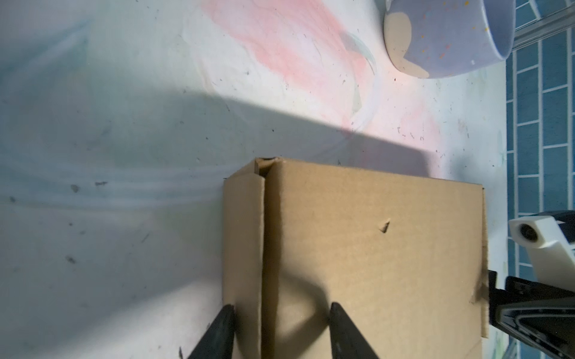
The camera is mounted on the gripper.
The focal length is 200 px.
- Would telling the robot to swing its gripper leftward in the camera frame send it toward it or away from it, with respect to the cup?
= away from it
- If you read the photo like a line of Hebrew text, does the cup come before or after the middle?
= before
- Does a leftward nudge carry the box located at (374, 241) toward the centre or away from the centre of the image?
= toward the centre
